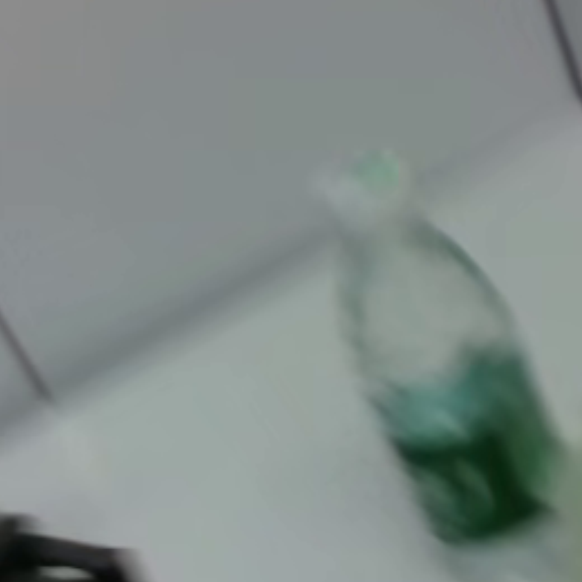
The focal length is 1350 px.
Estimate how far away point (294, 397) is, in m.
0.71
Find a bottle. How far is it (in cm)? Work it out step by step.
Location: (444, 368)
Edges: (360, 376), (511, 319)
Span in pixels = √((511 - 360)² + (376 - 319)²) = 161 px
Physical span ≈ 6.0 cm
Distance = focal length × physical span / span in pixels = 1350 × 6.0 / 161 = 50.3 cm
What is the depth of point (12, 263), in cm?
83.1
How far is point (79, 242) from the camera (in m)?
0.84
